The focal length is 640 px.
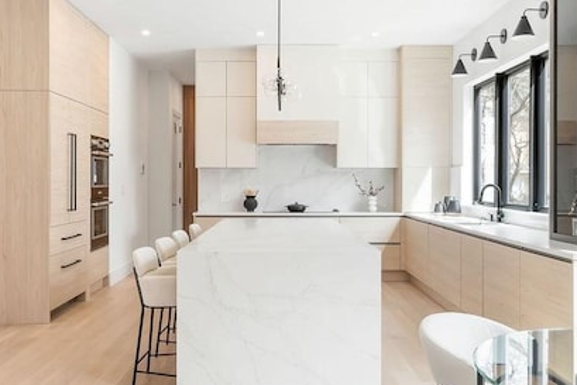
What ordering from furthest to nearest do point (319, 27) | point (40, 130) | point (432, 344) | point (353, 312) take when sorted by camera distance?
point (319, 27) → point (40, 130) → point (353, 312) → point (432, 344)

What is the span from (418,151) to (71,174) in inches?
151

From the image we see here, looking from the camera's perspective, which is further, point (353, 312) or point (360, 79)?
point (360, 79)

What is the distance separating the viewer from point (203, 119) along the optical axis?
7.49m

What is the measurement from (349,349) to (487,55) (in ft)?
10.1

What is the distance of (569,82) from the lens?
3.84 m

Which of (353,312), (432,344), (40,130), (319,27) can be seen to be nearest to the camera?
(432,344)

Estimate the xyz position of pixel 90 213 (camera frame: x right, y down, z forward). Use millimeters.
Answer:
(-1929, 206, 6199)

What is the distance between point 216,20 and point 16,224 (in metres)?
2.66

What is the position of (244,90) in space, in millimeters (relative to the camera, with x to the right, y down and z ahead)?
(-518, -1202, 7503)

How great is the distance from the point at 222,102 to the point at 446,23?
8.90 ft

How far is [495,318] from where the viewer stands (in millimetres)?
4368

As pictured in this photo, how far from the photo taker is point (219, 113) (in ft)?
24.6

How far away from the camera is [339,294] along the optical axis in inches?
130

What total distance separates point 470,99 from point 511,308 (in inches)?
133

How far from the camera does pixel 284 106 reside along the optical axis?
7.35 meters

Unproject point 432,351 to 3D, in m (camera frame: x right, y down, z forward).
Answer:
(0.47, 0.52, 2.06)

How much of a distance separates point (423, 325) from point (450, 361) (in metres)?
0.22

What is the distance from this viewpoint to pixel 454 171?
7.21 metres

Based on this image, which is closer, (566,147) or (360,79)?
(566,147)

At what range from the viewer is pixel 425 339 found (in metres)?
2.11

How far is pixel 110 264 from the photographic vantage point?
7.00m

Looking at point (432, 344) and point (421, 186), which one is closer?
point (432, 344)
